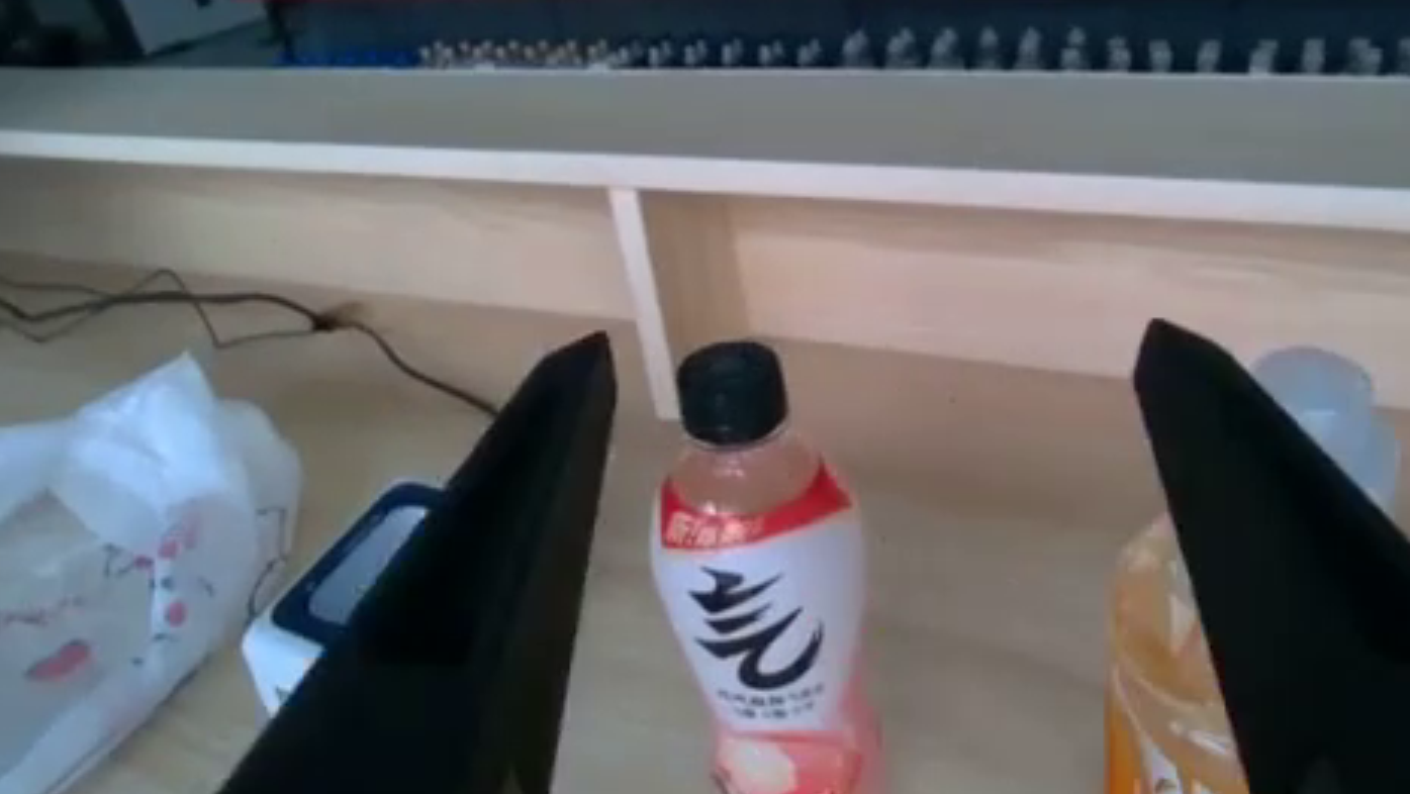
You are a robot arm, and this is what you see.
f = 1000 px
Operator: Determine whether the black cap is wider than 2 inches. (yes/no)
Robot: No.
Operator: Find the depth of the black cap. Measure in inches. Answer in a sentence.
Robot: It's roughly 10.2 inches from the lens.
Operator: In this picture, how far from the camera is the white plastic shopping bag? Measure in inches. Answer in a sentence.
Robot: The depth is 20.6 inches.
